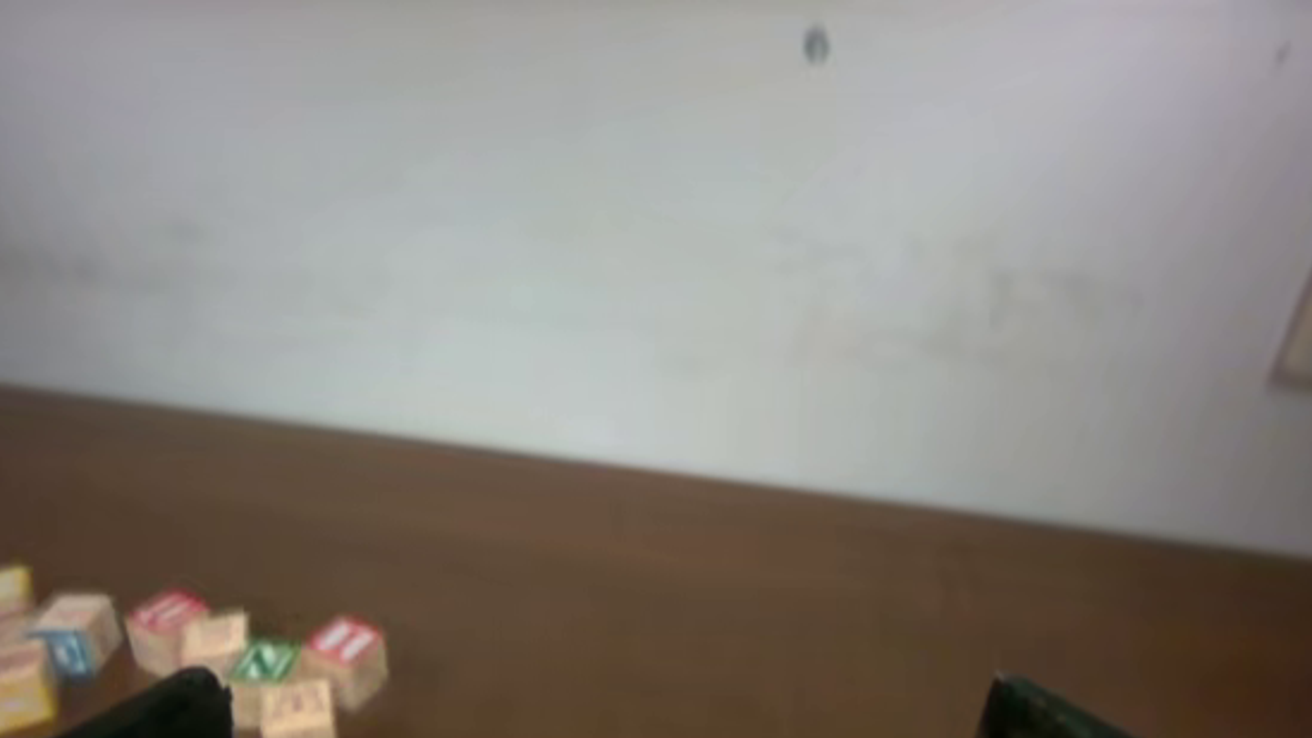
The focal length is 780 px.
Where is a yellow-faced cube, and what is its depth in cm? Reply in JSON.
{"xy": [10, 679], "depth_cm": 37.2}
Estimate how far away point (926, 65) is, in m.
0.516
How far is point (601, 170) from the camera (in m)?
0.591
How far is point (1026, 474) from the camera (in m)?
0.606
